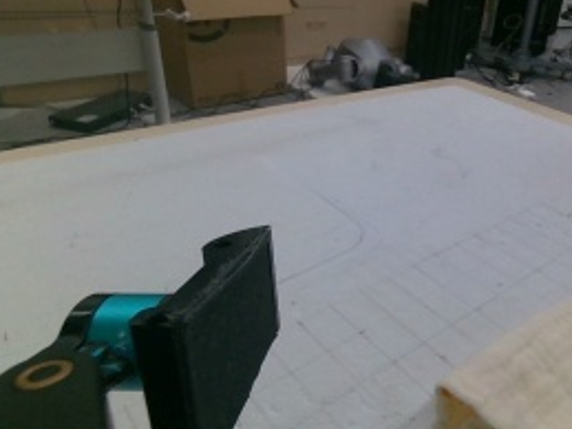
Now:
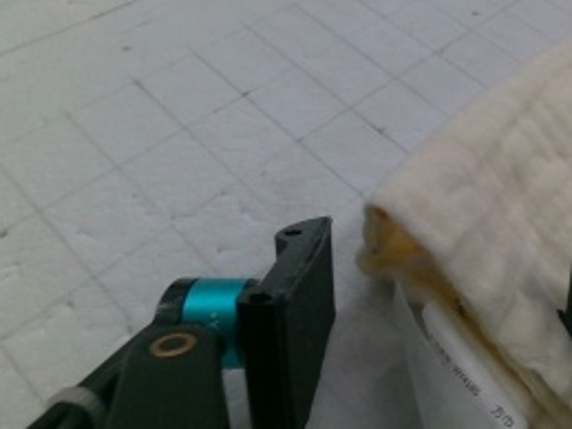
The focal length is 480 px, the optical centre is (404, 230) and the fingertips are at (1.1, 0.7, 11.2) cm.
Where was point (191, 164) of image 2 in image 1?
[331, 373]
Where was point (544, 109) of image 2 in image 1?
[539, 344]
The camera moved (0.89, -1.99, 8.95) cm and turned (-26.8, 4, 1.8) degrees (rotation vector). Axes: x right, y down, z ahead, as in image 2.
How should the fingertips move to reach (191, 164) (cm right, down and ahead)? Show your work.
Same point in image 1: (331, 373)
Lens distortion: small
With the camera's turn undone = (331, 373) rotated by (26.8, -4, -1.8) degrees = (299, 147)
Shift in x = 299 − 191 = 108 px
Pixels from centre = 299 − 404 = -105 px
Depth = (focal length × move right − pixels from centre × move ahead) ÷ shift = (480 × 0.89 − (-105) × 8.95) ÷ 108 = (427.2 − (-939.75)) ÷ 108 = 1366.95 ÷ 108 = 12.7 cm
Right of the camera = (x − centre x) × depth ÷ focal length = (191 − 404) × 12.7 ÷ 480 = -5.6 cm
Down from the camera = (y − centre y) × depth ÷ focal length = (164 − 230) × 12.7 ÷ 480 = -1.7 cm
Offset = (right, down, depth) − fingertips = (-5.6, -1.7, 12.7) − (1.1, 0.7, 11.2) = (-6.7, -2.4, 1.5) cm
If I closed now, would that point be between the fingertips? no
